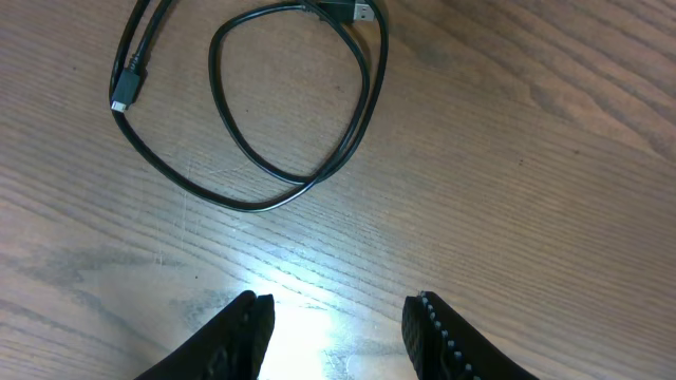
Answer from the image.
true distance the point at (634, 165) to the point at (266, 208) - 25.2 centimeters
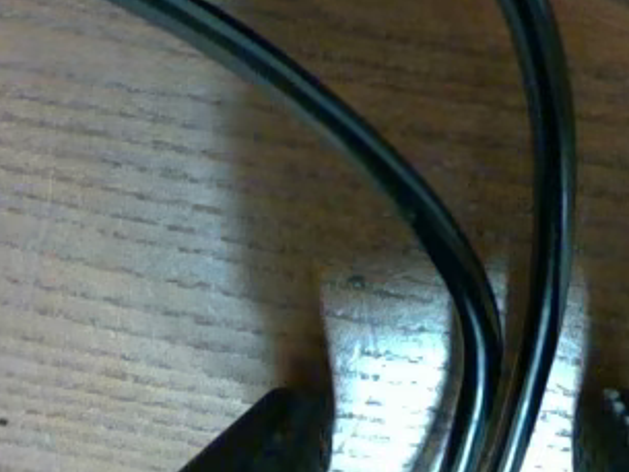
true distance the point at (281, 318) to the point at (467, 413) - 2.8 centimeters
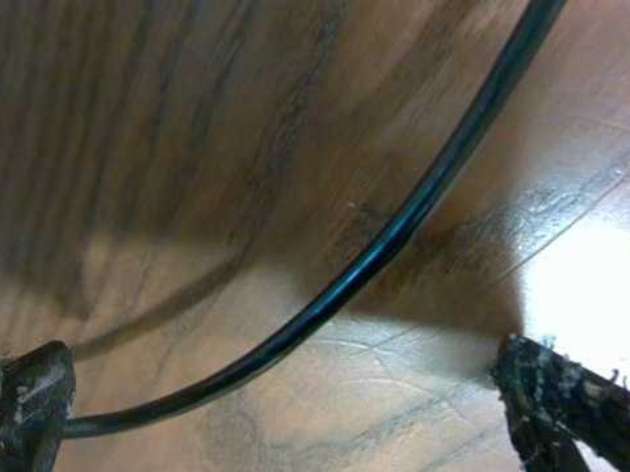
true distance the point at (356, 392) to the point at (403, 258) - 3.8 centimeters
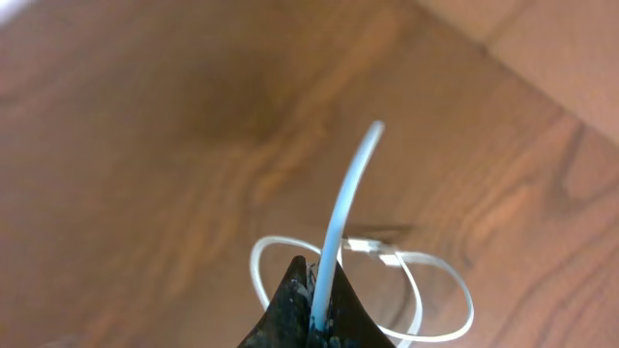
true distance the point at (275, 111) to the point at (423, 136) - 14.7 centimeters
